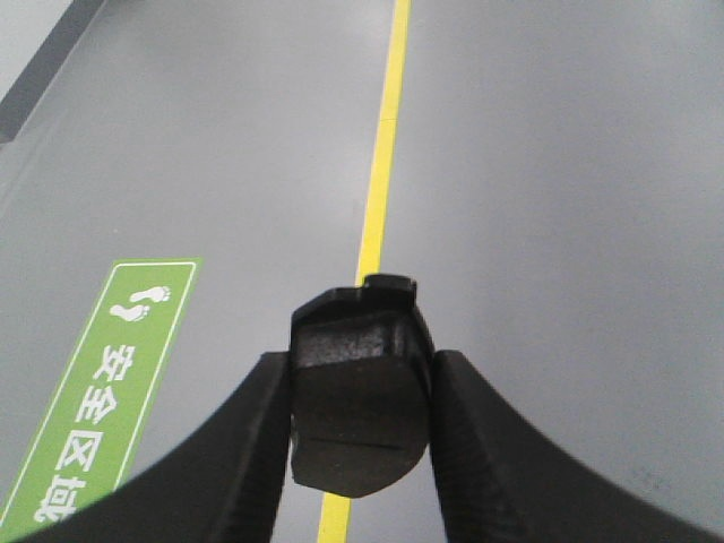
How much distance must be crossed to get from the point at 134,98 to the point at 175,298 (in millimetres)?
985

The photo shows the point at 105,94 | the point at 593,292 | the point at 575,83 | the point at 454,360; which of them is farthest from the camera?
the point at 105,94

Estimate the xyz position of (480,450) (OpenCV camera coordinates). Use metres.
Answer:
(0.017, 0.028, 0.079)

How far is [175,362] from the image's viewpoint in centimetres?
132.2

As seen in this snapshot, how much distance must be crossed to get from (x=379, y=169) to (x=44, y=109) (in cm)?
148.1

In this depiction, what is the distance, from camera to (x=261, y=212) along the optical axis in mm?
1546

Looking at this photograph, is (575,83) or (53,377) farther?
(575,83)

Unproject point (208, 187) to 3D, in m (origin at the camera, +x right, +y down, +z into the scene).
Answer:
(-0.447, -0.200, 1.663)

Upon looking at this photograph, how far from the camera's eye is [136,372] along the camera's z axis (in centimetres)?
133.7

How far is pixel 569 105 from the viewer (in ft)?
4.922

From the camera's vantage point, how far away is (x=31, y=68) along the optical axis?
2.193m

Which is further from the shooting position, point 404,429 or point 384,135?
point 384,135

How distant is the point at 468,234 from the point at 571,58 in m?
0.677

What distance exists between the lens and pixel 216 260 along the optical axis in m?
1.478

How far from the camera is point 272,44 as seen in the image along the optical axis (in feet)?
6.677

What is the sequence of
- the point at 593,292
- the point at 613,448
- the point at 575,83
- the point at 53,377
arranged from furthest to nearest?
the point at 575,83
the point at 53,377
the point at 593,292
the point at 613,448

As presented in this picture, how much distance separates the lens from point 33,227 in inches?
69.72

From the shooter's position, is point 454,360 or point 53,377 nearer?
point 454,360

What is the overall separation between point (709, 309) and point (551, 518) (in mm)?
1234

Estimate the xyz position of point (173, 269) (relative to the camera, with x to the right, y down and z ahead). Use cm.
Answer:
(-49.6, 4.1, 150.0)

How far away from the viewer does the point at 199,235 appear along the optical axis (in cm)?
155.2

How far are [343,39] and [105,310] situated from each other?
117.9 cm

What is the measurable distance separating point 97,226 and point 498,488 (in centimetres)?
180.9
